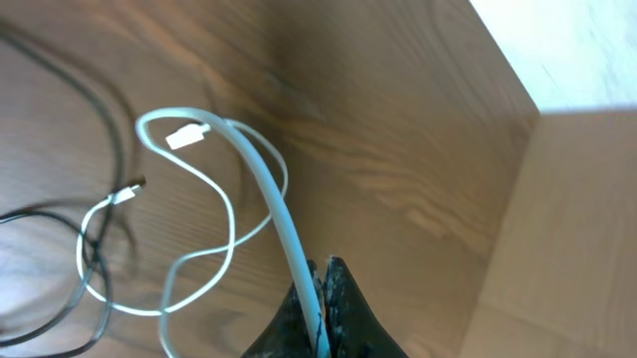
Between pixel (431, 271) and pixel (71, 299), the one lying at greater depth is pixel (431, 271).
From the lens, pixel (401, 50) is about 42.1 cm away.
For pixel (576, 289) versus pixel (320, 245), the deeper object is pixel (576, 289).
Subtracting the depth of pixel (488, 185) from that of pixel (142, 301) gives -29.3 cm.
